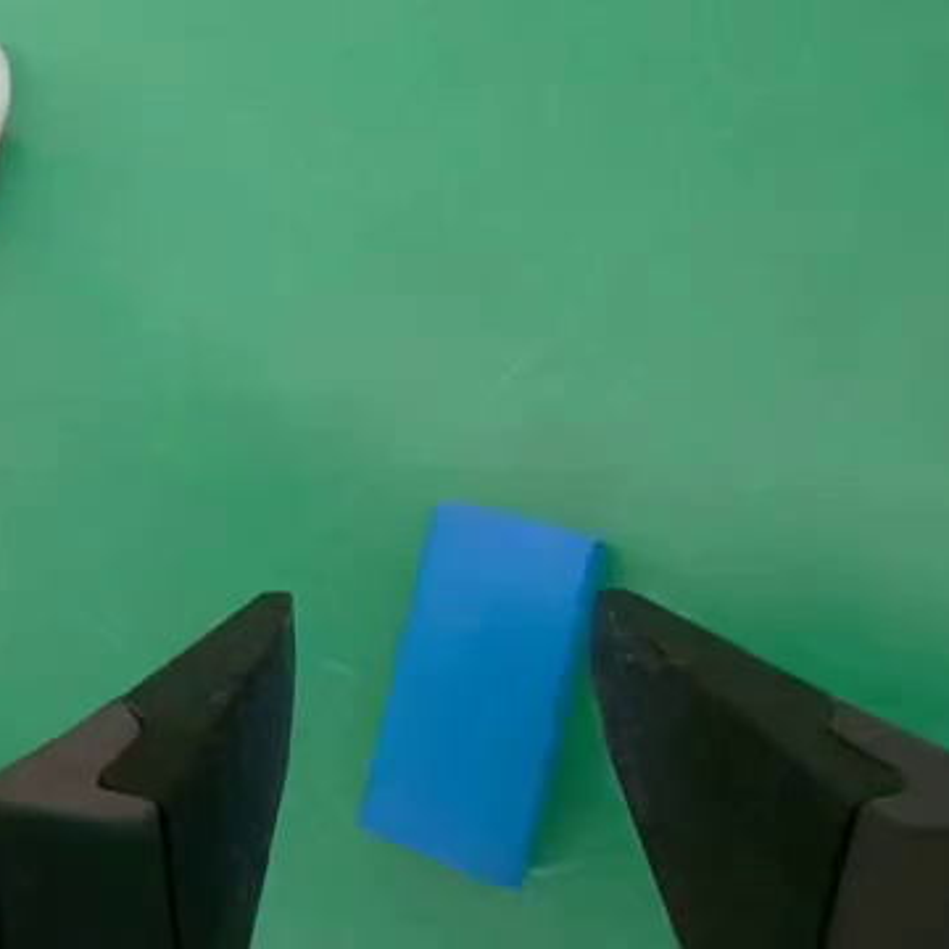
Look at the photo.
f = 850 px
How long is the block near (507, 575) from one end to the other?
61 millimeters
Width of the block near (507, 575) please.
30 millimeters
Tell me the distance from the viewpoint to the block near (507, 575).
148 millimeters
